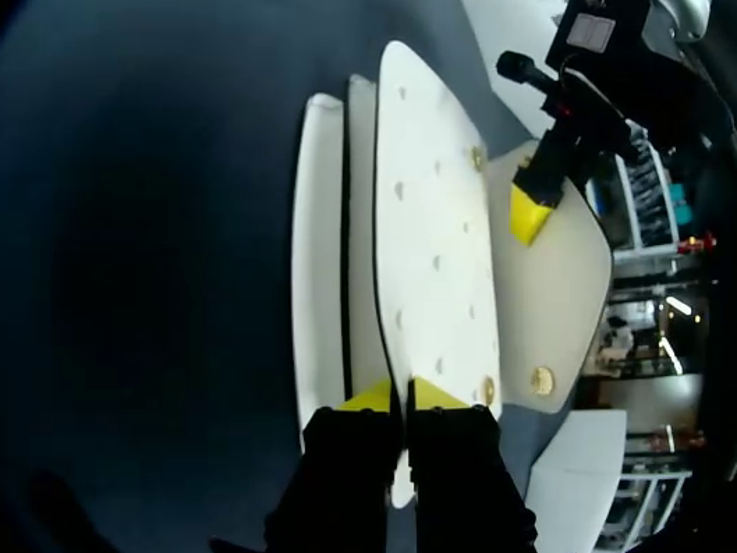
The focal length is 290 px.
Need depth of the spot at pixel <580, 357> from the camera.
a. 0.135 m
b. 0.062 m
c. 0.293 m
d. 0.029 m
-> a. 0.135 m
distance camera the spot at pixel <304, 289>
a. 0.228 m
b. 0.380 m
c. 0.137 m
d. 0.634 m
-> c. 0.137 m
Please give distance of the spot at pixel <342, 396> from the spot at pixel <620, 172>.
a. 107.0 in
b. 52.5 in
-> a. 107.0 in
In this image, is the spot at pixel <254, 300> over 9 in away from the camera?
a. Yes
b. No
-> b. No
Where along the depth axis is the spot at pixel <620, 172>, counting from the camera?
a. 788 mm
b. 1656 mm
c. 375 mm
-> b. 1656 mm
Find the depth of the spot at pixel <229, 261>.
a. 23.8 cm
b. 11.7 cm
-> b. 11.7 cm
